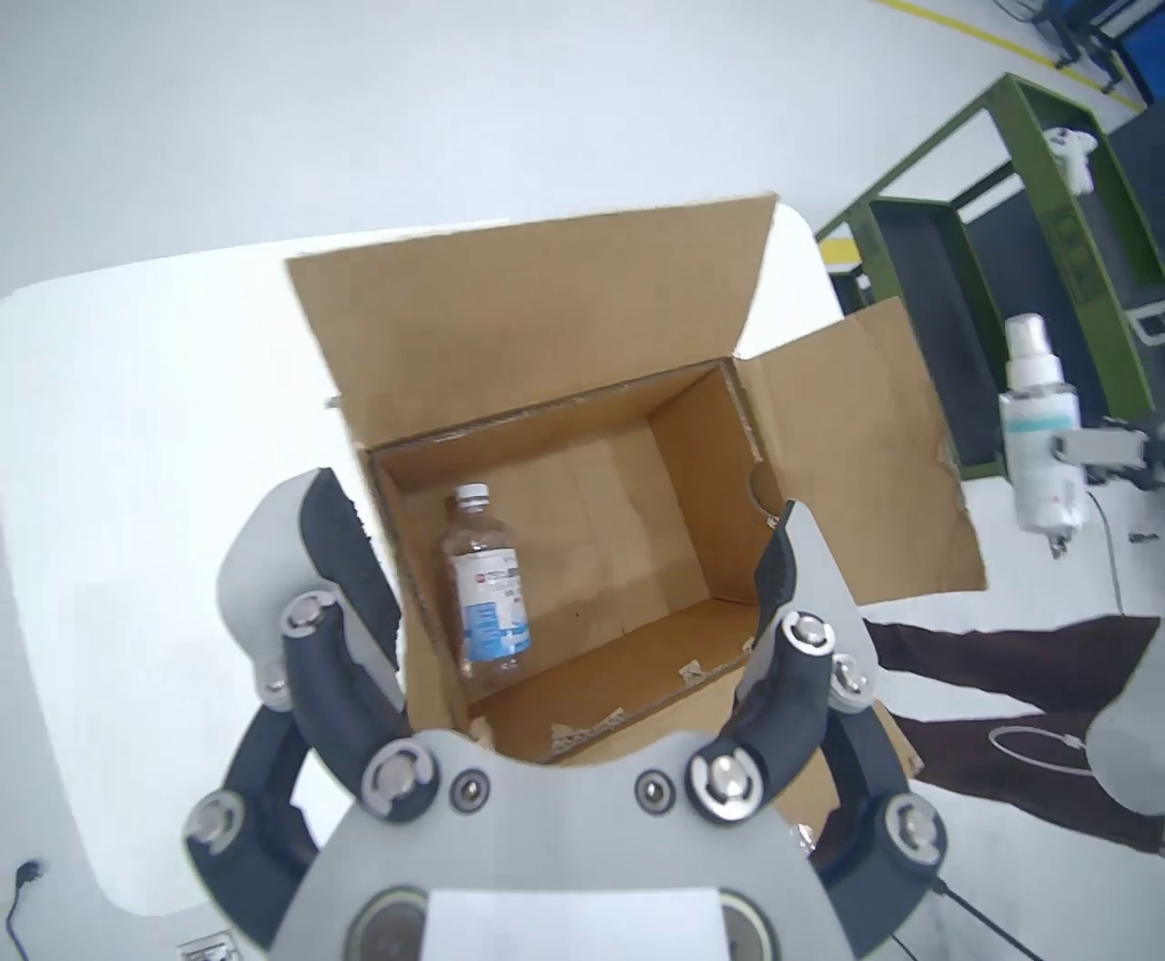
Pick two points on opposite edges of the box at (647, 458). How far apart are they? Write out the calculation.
Physical size ≈ 32.4 cm
Endpoints: (582, 218), (708, 683)
Size in the image = √((708 − 582)² + (683 − 218)²) = 482 px
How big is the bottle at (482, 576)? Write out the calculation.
Physical size ≈ 19.9 cm
Endpoints: (468, 484), (500, 685)
Size in the image = √((500 − 468)² + (685 − 484)²) = 204 px
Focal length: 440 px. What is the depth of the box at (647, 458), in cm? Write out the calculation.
Distance from the camera = focal length × physical size ÷ size in the image = 440 × 32.4 ÷ 482 = 29.6 cm
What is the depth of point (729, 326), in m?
0.340
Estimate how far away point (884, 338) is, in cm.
31.9
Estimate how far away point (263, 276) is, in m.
0.425
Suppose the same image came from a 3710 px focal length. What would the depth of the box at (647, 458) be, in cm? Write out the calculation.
Distance from the camera = focal length × physical size ÷ size in the image = 3710 × 32.4 ÷ 482 = 249.4 cm
